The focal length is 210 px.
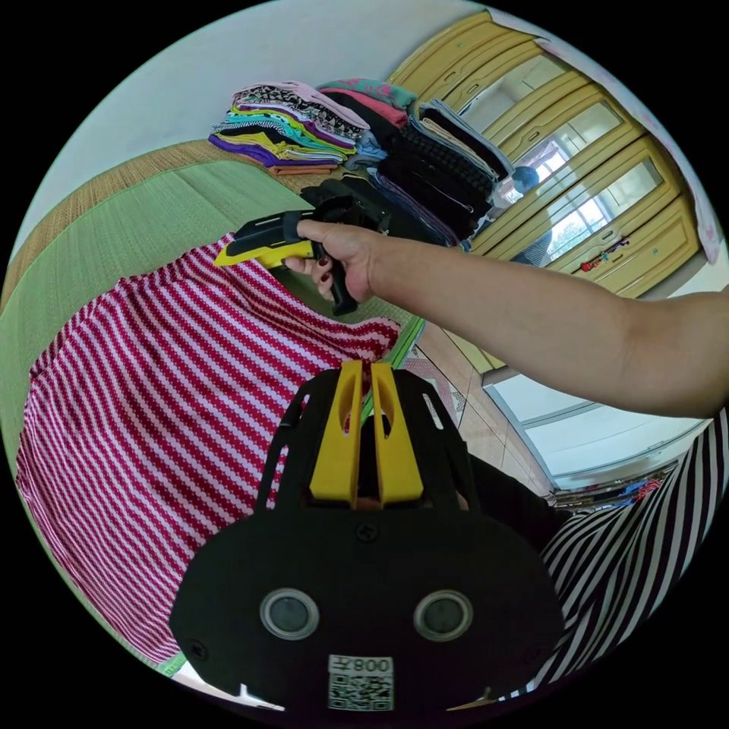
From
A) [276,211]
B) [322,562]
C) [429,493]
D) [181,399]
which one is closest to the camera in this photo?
[322,562]

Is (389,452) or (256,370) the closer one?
(389,452)

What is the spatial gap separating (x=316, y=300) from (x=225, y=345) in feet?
0.52

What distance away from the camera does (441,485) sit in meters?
0.06

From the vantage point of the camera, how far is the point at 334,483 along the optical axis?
0.213 ft

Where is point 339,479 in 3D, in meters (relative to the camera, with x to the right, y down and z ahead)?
(-0.010, 0.036, 0.066)

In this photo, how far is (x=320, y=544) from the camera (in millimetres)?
44

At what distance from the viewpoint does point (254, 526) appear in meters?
0.04

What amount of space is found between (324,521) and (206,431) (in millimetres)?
234

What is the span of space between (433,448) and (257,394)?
22.3cm

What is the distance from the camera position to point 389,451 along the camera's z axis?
75 millimetres

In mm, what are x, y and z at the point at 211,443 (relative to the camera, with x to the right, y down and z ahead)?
(-182, 82, 200)

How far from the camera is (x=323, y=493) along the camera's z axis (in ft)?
0.20

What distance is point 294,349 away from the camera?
249 millimetres

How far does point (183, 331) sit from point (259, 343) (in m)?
0.12

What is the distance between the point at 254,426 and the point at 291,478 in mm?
194

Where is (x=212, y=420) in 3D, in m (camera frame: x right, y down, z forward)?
(-0.184, 0.057, 0.208)

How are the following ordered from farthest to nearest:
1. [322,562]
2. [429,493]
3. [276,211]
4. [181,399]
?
1. [276,211]
2. [181,399]
3. [429,493]
4. [322,562]

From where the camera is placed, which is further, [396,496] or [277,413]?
[277,413]

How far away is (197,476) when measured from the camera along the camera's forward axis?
176 mm

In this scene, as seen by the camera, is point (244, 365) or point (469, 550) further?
point (244, 365)

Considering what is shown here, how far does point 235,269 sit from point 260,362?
0.527 feet

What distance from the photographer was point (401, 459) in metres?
0.07
